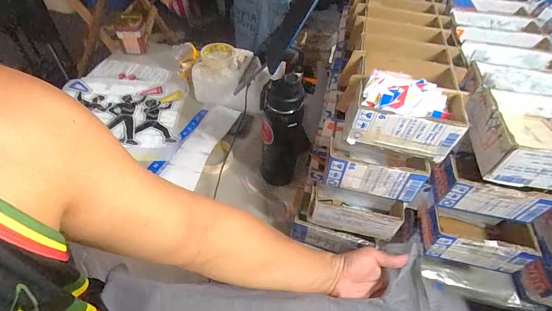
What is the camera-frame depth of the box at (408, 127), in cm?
46.9
